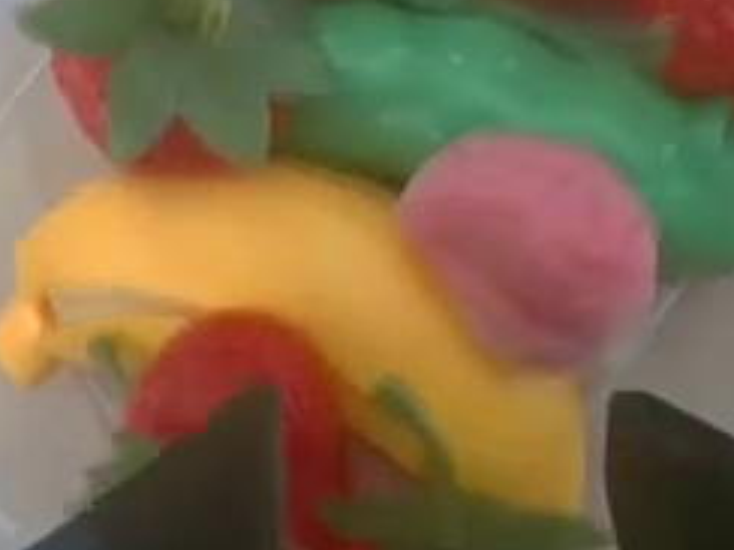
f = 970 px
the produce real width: 32 millimeters
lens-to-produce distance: 125 millimeters
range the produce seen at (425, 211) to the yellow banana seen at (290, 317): 23 millimeters
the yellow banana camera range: 130 millimeters
